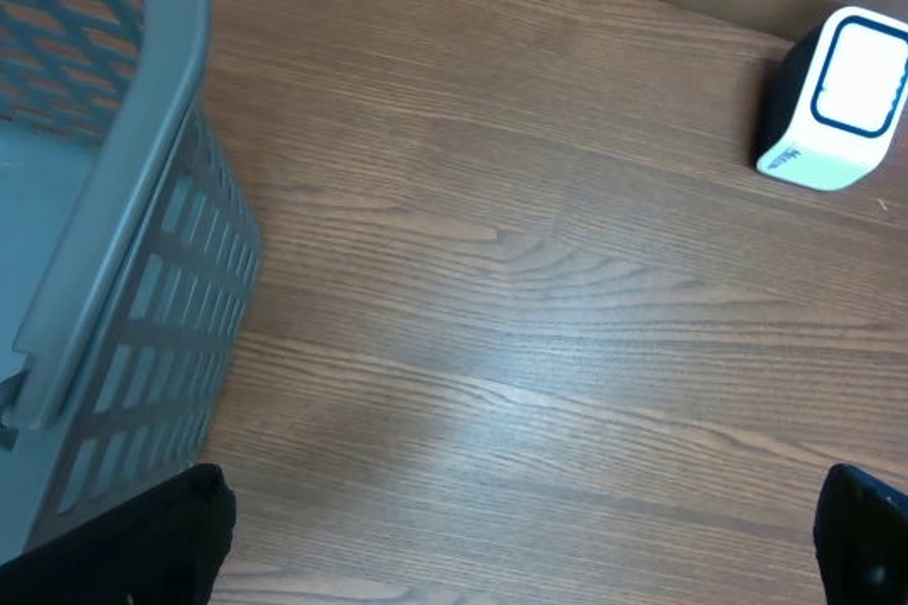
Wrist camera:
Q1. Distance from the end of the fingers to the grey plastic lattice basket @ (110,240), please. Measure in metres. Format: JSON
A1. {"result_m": 0.141}

